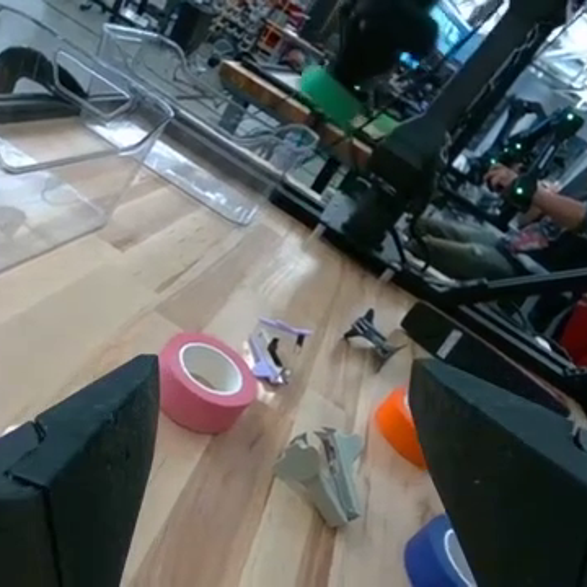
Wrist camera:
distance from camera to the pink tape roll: 32.4 cm
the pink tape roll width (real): 5.9 cm
